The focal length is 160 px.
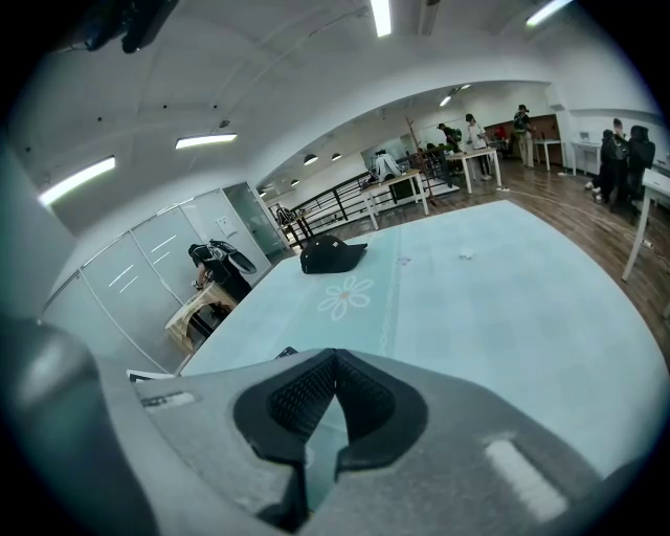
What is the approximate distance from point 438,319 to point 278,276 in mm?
695

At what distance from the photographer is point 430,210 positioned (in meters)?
2.432

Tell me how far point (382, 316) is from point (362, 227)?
307.6 centimetres

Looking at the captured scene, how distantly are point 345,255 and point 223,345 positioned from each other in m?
0.533

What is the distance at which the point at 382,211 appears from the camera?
136.12 inches

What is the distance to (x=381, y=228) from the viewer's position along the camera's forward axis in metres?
2.696

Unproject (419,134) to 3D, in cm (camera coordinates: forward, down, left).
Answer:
(520.0, -596.5, -359.0)

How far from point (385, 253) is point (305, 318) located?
1.026 feet

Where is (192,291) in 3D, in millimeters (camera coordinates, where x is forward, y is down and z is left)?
(2303, 389, 2678)

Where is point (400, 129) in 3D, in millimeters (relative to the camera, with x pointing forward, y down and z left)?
(4621, -5408, -2414)

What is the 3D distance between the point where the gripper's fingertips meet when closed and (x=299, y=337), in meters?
0.280

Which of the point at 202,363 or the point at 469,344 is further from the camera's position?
the point at 202,363

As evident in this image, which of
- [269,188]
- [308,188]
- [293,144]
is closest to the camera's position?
[293,144]

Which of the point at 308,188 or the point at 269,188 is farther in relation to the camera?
the point at 308,188

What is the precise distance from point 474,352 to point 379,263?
1.091 feet

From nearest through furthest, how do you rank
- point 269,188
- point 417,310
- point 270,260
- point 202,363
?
point 417,310
point 202,363
point 270,260
point 269,188

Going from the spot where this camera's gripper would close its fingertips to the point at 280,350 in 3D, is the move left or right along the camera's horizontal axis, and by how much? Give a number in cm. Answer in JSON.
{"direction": "left", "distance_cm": 13.0}

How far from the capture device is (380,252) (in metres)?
0.511

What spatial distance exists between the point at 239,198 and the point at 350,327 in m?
4.654

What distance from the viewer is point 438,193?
2824 millimetres

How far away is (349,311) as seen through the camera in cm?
35.6

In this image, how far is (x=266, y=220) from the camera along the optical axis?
13.544ft

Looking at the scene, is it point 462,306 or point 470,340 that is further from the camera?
point 462,306

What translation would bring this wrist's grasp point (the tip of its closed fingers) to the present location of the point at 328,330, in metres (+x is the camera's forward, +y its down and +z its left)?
(0.229, 0.079, 0.013)

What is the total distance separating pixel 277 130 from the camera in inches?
113.44

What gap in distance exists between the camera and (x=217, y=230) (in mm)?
2900

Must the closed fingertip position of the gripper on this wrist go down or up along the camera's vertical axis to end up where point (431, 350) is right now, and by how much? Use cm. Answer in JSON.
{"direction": "down", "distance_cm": 6.7}
